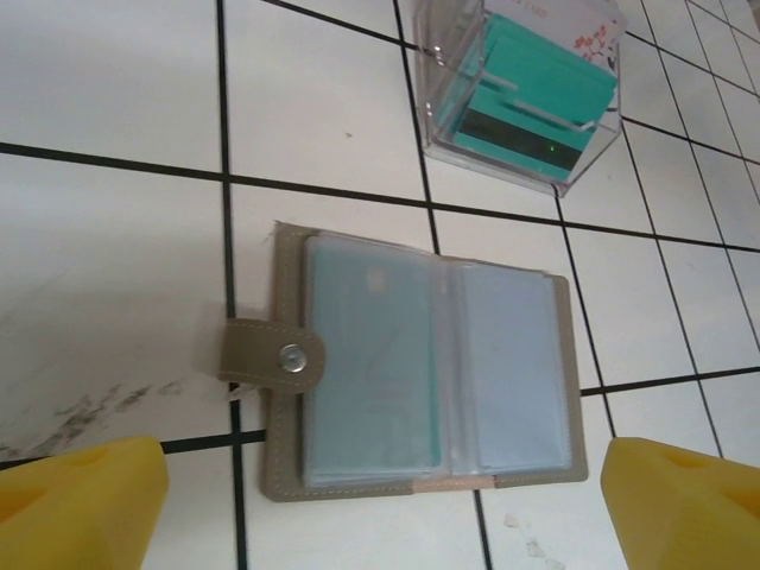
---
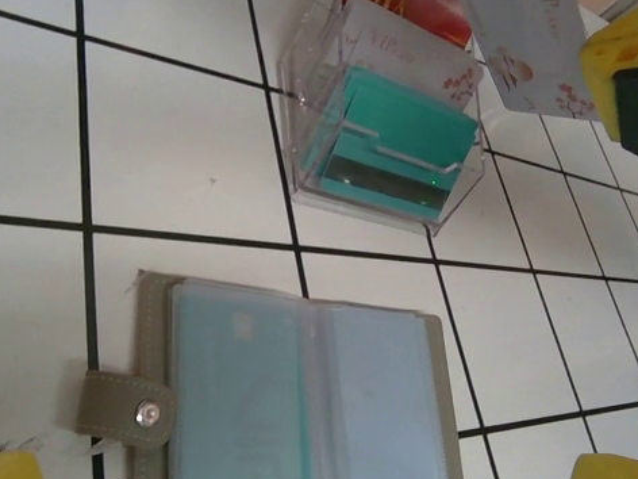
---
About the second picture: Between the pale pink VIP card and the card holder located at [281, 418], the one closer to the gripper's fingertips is the card holder.
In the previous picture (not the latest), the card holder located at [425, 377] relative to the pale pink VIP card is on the left.
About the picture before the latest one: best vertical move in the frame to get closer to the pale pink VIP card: up
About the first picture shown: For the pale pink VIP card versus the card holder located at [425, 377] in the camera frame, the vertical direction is up.
